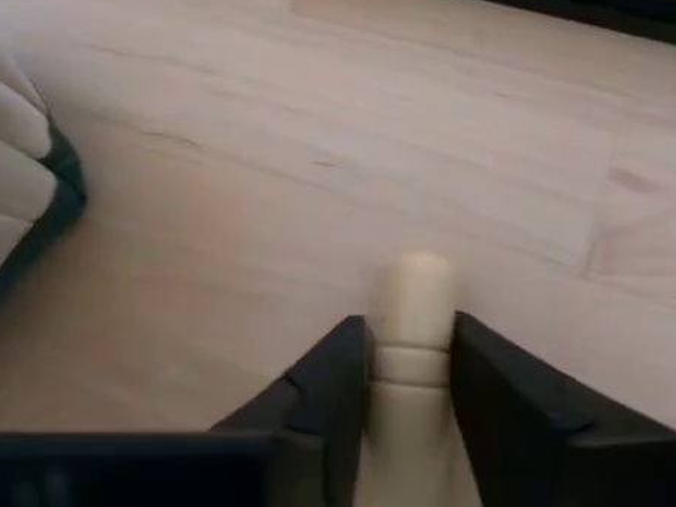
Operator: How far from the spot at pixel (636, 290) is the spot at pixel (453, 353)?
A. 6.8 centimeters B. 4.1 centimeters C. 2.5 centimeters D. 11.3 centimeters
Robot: B
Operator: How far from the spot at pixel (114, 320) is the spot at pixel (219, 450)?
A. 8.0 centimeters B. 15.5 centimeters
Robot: A
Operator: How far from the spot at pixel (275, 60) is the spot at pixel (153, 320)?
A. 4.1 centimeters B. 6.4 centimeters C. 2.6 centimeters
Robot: B
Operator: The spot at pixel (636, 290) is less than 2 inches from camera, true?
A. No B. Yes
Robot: A
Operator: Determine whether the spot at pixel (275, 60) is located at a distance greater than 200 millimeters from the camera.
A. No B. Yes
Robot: A
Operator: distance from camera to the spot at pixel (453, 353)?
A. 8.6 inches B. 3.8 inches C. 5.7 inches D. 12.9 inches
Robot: B
